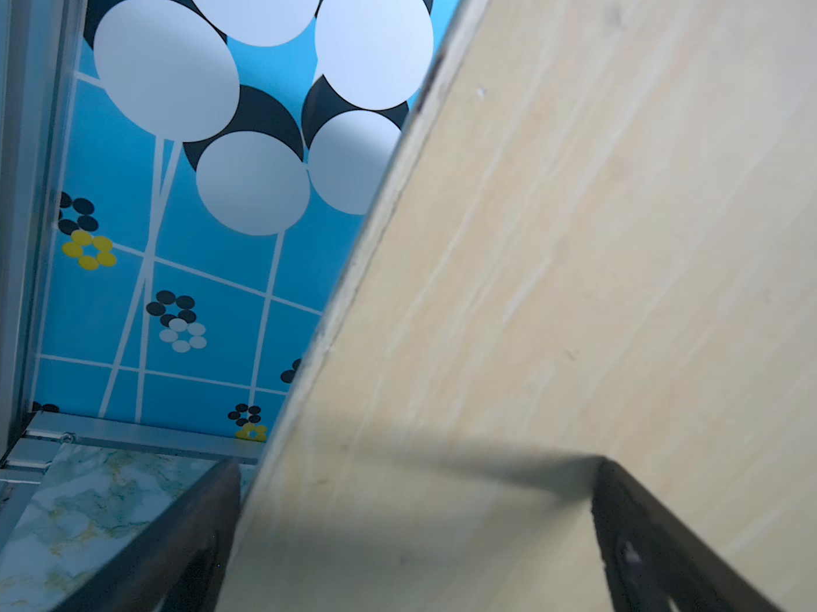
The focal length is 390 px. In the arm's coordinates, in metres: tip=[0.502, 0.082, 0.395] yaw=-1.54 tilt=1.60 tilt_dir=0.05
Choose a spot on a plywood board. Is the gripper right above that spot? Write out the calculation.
Plywood board: pixel (648, 274)
Spot straight below the gripper: (410, 481)
Error right in the picture: about 0.017 m
Error up in the picture: about 0.003 m
Picture right, in the arm's axes = (cos(yaw), sin(yaw)) = (cos(-1.54), sin(-1.54)) = (0.031, -1.000)
Picture up, in the arm's axes = (-sin(yaw), cos(yaw)) = (1.000, 0.031)
Move = error right * picture right + error up * picture up = 0.017 * (0.031, -1.000) + 0.003 * (1.000, 0.031) = (0.004, -0.017) m
Goal = tip + move = (0.502, 0.082) + (0.004, -0.017) = (0.506, 0.065) m
Distance to move = sqrt(0.004^2 + (-0.017)^2) = 0.017 m
Lined up (within 0.02 m)? 0.017 < 0.02, so yes
